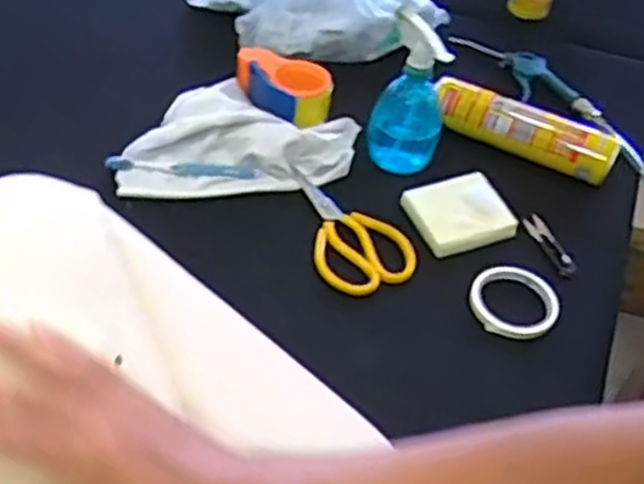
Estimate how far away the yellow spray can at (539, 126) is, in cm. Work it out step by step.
Edges: (438, 96), (614, 164)
Physical span ≈ 24.8 cm
Apparent span = √((614 − 438)² + (164 − 96)²) = 189 px
Focal length ≈ 800 px
Depth = focal length × physical span / apparent span = 800 × 24.8 / 189 = 105.0 cm
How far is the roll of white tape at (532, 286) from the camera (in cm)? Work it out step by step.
Edges: (468, 303), (560, 303)
Physical span ≈ 10.1 cm
Apparent span = 560 − 468 = 92 px
Depth = focal length × physical span / apparent span = 800 × 10.1 / 92 = 87.8 cm
